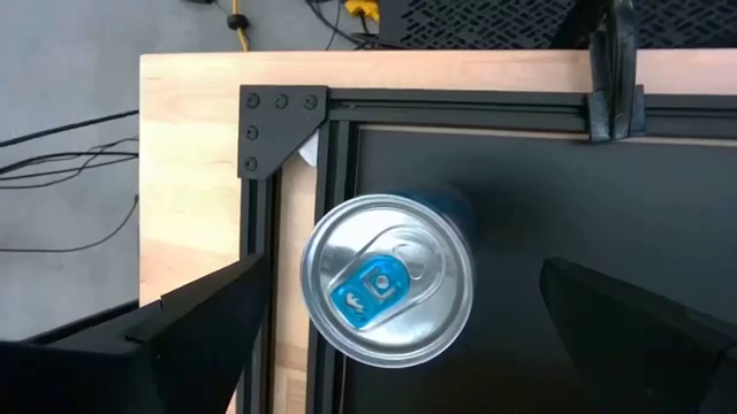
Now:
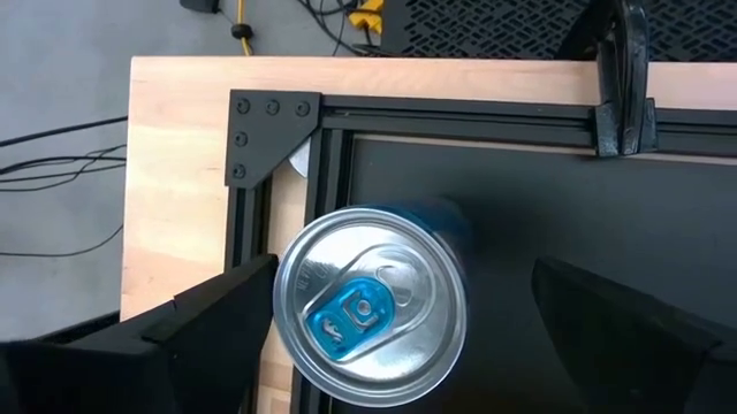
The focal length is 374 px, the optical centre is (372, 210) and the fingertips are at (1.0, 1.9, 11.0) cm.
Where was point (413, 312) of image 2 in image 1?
[426, 284]
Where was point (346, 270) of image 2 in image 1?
[365, 249]
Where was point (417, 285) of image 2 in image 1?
[429, 261]
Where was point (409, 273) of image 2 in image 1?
[421, 250]
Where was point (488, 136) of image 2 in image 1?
[488, 124]
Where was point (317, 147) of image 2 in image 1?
[325, 139]
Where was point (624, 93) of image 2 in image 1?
[615, 81]
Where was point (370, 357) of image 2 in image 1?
[387, 325]
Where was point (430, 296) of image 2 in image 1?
[440, 270]
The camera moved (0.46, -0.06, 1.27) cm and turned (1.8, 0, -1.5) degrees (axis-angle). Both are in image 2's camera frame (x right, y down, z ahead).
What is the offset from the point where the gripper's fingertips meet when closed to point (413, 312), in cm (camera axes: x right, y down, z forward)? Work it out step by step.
Match in image 1: (426, 284)
Lens distortion: small
With the camera's turn undone = (426, 284) rotated by (-1.8, 0, 1.5) degrees = (424, 298)
Parallax in y = 298 - 312 = -14 px
Pixels from centre = 298 - 210 = 88 px
Depth = (focal length * move down - pixels from centre * move ahead) / parallax = (374 * (-0.06) - 88 * 1.27) / (-14) = (-22.44 - 111.76) / (-14) = -134.2 / (-14) = 9.6 cm
Right of the camera = (x - centre x) * depth / focal length = (413 - 372) * 9.6 / 374 = 1.1 cm
Down from the camera = (y - centre y) * depth / focal length = (312 - 210) * 9.6 / 374 = 2.6 cm
Offset = (right, down, depth) - fingertips = (1.1, 2.6, 9.6) - (1.0, 1.9, 11.0) = (0.1, 0.7, -1.4) cm
Between the fingers? yes
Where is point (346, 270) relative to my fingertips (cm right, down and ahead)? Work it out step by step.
Match in image 1: (365, 249)
Lens distortion: small
With the camera's turn undone = (365, 249) rotated by (-1.8, 0, 1.5) degrees = (364, 261)
Parallax in x = 364 - 346 = 18 px
Pixels from centre = 364 - 372 = -8 px
Depth = (focal length * move right - pixels from centre * move ahead) / parallax = (374 * 0.46 - (-8) * 1.27) / 18 = (172.04 - (-10.16)) / 18 = 182.2 / 18 = 10.1 cm
Right of the camera = (x - centre x) * depth / focal length = (346 - 372) * 10.1 / 374 = -0.7 cm
Down from the camera = (y - centre y) * depth / focal length = (270 - 210) * 10.1 / 374 = 1.6 cm
Offset = (right, down, depth) - fingertips = (-0.7, 1.6, 10.1) - (1.0, 1.9, 11.0) = (-1.7, -0.3, -0.9) cm
Between the fingers? yes
